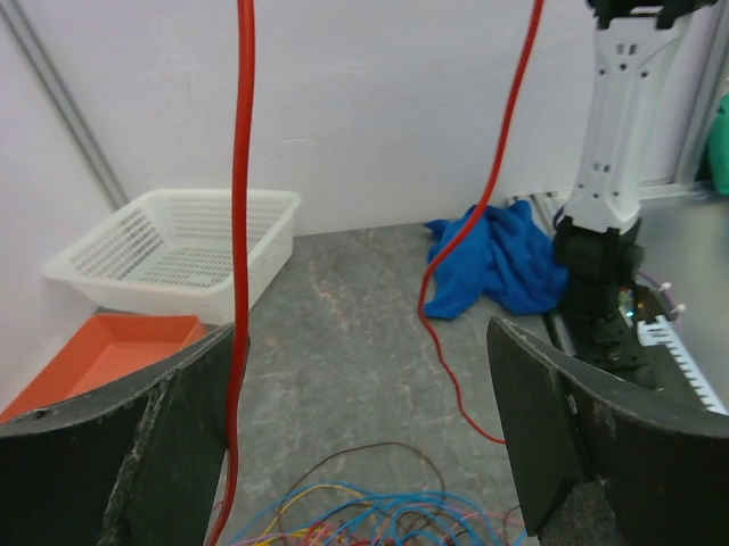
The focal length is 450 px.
depth to the spot at pixel (x=698, y=159) = 741 mm.
the spot at pixel (x=293, y=484) depth (from camera) = 455 mm.
farther object (the spot at pixel (x=656, y=214) | the spot at pixel (x=422, y=369)) = The spot at pixel (x=656, y=214).
the spot at pixel (x=555, y=256) z-depth = 510 mm.
